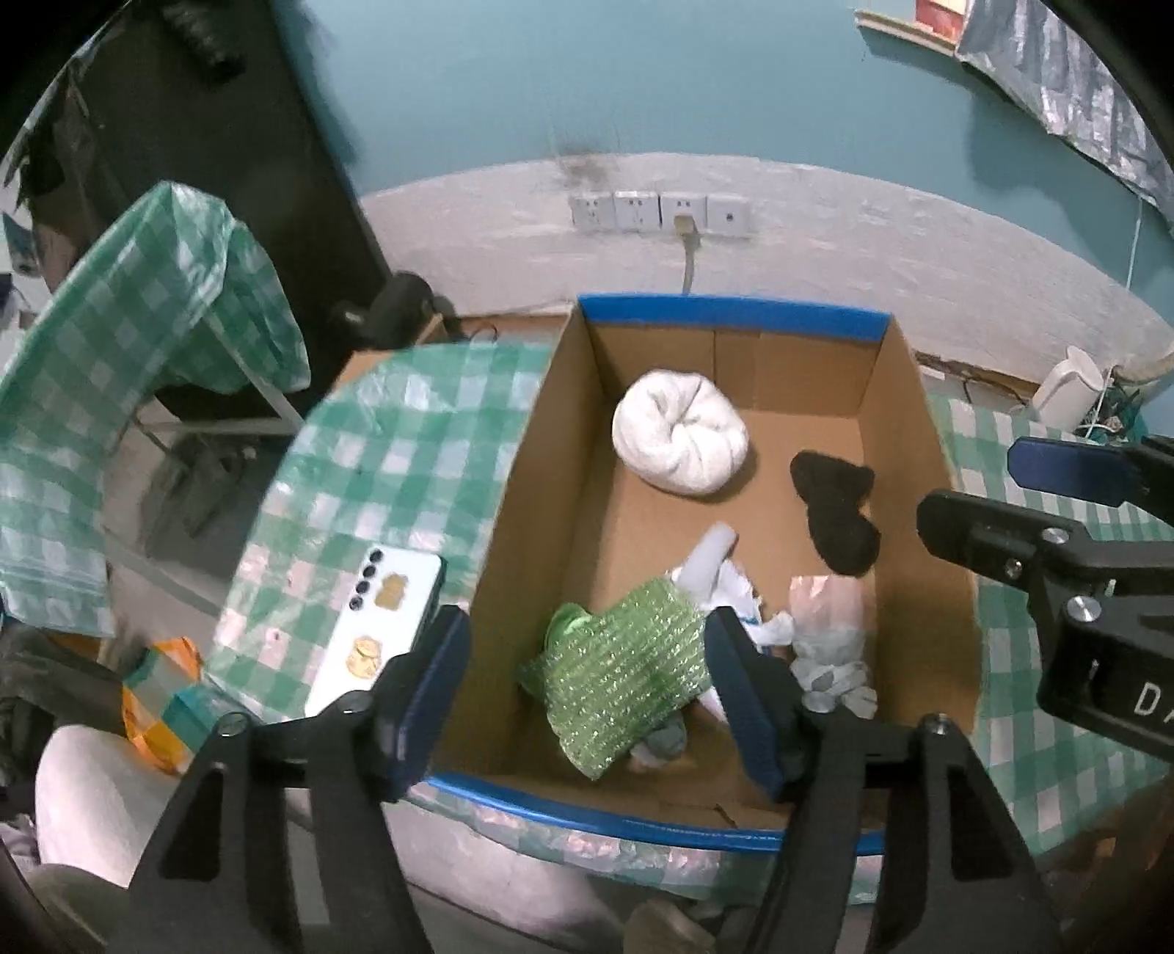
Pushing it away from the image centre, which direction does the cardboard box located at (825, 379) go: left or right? Right
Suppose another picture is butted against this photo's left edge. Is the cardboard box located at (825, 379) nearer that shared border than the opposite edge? No
